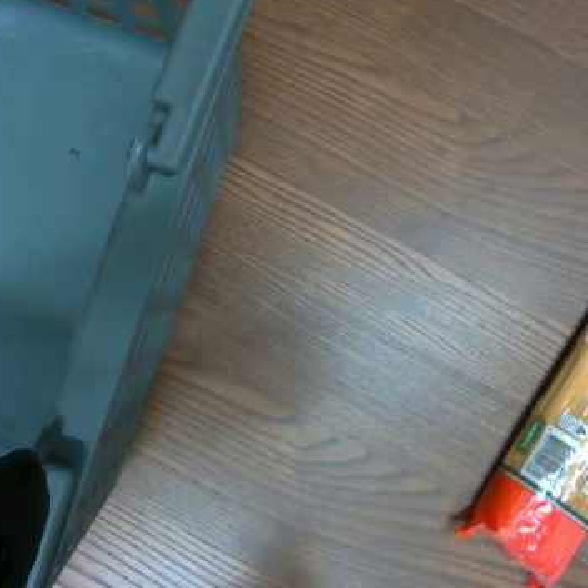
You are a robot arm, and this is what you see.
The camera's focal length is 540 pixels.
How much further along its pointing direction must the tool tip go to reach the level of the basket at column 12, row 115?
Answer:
Depth-wise, along the approach, the basket lies in front of the fingers by 14.2 inches.
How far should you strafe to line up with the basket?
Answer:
The left/right gap between the gripper fingers and the basket measures 9.5 inches to the left.
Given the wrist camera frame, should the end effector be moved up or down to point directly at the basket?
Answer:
To aim directly at the basket, the end effector must shift, in its own camera frame, up.
